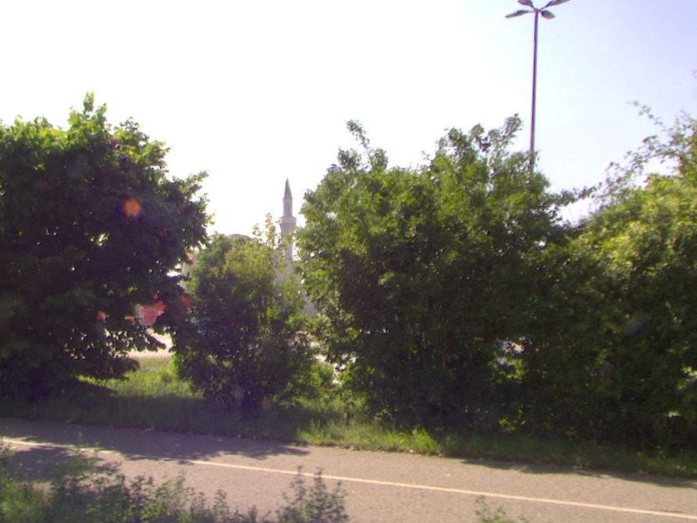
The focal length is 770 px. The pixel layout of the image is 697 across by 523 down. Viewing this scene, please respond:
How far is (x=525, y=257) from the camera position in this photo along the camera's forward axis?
1007 centimetres

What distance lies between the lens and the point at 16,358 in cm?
1216

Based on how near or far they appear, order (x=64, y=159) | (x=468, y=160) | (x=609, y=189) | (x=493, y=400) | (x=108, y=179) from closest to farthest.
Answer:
(x=609, y=189)
(x=493, y=400)
(x=468, y=160)
(x=64, y=159)
(x=108, y=179)

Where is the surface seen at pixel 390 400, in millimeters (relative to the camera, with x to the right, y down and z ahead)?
(548, 1811, 10513)

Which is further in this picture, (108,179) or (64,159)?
(108,179)

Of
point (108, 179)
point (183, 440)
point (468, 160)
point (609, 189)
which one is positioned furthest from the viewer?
point (108, 179)

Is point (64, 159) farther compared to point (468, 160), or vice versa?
point (64, 159)

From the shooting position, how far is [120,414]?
10.9 metres

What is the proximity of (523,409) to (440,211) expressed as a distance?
300 cm

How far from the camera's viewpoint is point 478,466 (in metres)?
8.39

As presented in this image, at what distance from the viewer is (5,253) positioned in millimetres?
12313

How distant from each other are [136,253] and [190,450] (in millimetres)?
5137

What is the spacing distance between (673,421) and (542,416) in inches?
59.9

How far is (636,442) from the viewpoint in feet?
30.2

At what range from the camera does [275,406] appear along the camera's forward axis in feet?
36.0

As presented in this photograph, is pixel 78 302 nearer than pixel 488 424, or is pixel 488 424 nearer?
pixel 488 424

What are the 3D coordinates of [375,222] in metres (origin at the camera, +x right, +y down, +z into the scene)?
(0.32, -0.50, 10.44)

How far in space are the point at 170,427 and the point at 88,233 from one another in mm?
7077

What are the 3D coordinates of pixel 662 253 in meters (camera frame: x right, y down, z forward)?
(3.50, -0.06, 9.53)

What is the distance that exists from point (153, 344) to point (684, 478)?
9269 mm

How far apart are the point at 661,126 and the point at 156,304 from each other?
26.0 ft

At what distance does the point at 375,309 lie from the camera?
1031 cm

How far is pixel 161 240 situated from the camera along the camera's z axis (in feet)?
43.2
